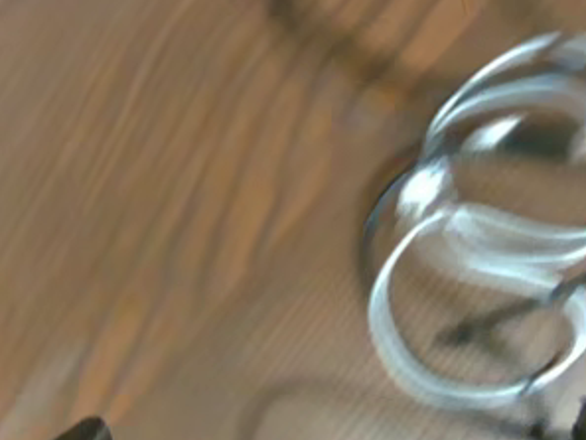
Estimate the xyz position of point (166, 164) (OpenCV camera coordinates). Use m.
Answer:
(-0.068, -0.030, 0.354)

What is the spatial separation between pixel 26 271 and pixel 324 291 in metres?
0.174

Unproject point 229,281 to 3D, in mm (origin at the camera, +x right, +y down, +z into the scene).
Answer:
(-33, 33, 346)

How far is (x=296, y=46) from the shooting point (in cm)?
33.7

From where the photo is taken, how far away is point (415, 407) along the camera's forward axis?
32.4 cm

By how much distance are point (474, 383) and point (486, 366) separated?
1.1 cm

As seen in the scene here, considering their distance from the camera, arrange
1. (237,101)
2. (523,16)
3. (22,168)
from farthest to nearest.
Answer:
(22,168) → (237,101) → (523,16)

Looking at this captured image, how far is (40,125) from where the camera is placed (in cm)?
37.1

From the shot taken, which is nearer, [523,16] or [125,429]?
[523,16]

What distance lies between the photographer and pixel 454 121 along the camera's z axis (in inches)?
12.54

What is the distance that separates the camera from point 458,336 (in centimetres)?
31.9

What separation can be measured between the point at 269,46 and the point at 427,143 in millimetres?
97

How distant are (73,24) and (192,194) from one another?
118 millimetres

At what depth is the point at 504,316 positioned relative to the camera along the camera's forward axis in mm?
314

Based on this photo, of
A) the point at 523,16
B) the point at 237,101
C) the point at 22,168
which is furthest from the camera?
the point at 22,168

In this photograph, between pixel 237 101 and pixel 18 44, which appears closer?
pixel 237 101

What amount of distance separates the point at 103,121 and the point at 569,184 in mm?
249

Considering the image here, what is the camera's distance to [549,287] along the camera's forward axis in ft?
1.013

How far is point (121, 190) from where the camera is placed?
14.19 inches

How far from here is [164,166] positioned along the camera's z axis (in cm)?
35.4

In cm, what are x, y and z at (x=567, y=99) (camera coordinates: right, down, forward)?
(13.4, -5.8, 30.6)

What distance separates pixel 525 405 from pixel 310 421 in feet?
0.364

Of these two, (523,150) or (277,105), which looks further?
(277,105)
